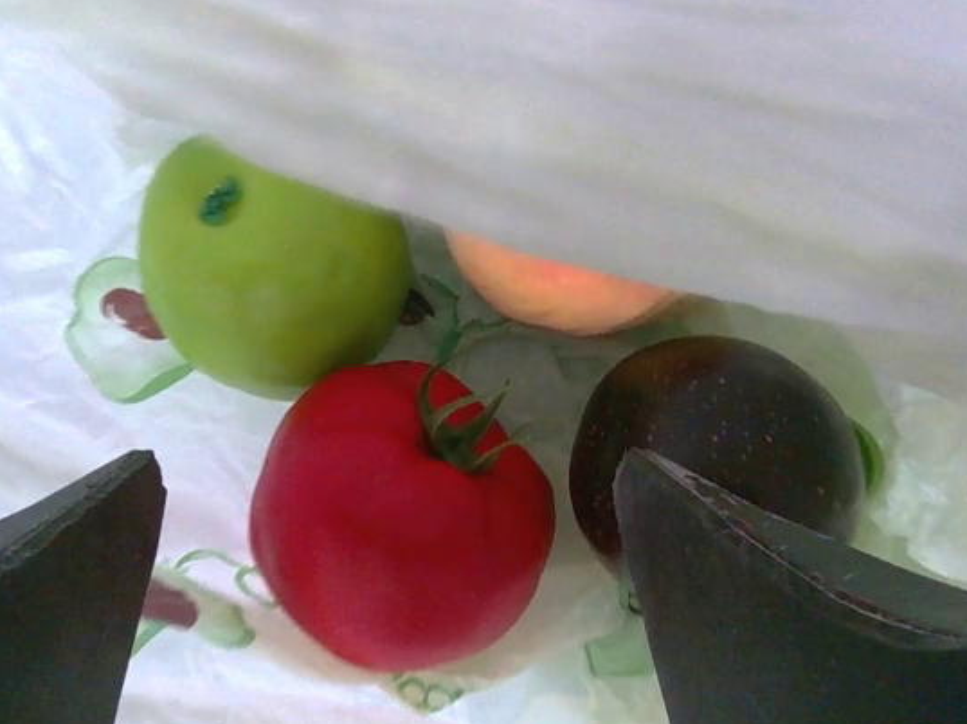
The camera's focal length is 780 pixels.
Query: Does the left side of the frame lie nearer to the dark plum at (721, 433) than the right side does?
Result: no
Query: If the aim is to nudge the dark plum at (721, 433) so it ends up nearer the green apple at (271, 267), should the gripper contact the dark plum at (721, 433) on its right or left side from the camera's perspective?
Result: right
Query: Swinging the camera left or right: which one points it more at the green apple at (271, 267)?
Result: left
